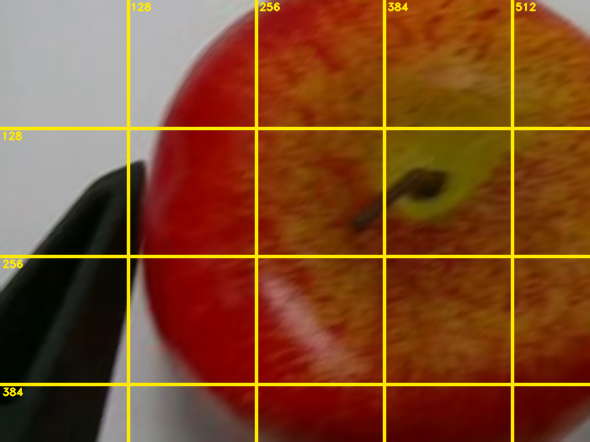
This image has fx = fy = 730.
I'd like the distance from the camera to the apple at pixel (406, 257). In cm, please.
8.8 cm
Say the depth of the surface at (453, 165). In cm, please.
9.2 cm
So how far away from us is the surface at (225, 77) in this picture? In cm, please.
9.5 cm
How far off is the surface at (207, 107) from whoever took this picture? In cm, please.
9.5 cm
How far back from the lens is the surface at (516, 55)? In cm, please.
9.6 cm
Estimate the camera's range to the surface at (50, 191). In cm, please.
17.0 cm
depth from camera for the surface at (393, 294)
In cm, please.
8.6 cm
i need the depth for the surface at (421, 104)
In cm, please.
9.3 cm
